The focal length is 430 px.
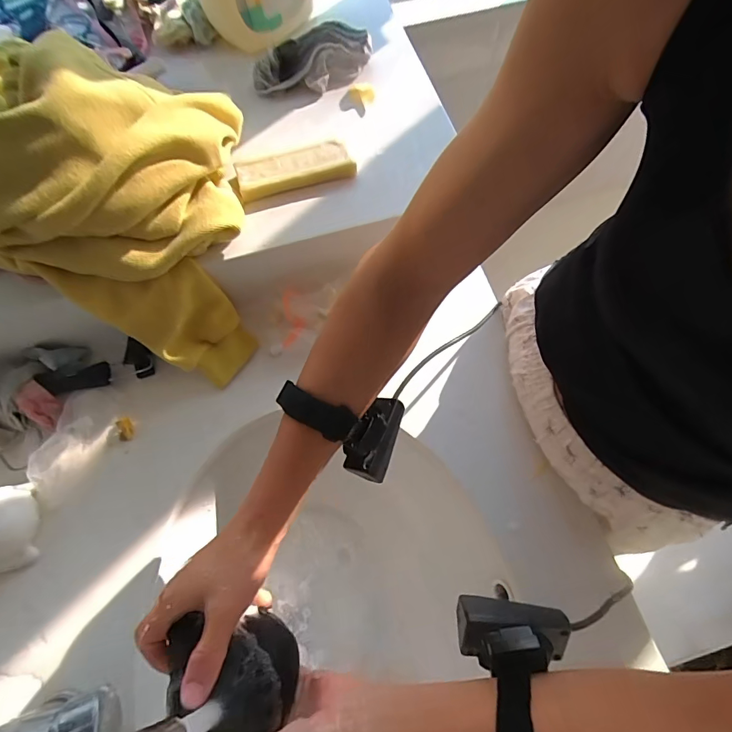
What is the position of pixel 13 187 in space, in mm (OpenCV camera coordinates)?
(-294, -149, 355)

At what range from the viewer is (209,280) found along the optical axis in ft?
1.51

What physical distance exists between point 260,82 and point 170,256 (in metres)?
0.28

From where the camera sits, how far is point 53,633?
0.40m

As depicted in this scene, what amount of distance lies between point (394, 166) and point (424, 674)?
548 millimetres

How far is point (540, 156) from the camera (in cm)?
22.0

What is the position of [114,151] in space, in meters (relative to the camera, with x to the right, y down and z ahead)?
(-0.210, -0.178, 0.355)

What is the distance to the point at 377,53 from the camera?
0.56 m

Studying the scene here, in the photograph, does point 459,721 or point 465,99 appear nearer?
point 459,721

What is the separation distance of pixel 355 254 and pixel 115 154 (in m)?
0.24

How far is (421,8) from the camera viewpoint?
0.94 m

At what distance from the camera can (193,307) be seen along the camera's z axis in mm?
465

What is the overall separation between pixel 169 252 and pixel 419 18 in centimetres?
89.6

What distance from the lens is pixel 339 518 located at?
20.92 inches

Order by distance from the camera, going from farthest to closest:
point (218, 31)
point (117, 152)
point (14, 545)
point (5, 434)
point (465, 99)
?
point (465, 99) → point (218, 31) → point (5, 434) → point (14, 545) → point (117, 152)

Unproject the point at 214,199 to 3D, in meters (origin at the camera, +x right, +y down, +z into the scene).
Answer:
(-0.148, -0.163, 0.416)

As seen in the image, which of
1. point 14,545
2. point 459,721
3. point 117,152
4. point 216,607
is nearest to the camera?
point 459,721

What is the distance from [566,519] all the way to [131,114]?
0.55 meters

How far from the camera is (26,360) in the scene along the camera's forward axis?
1.607 feet

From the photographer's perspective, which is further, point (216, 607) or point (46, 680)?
point (46, 680)

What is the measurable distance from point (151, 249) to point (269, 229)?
119 millimetres

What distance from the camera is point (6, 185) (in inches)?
13.87

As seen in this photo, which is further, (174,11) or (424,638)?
(174,11)
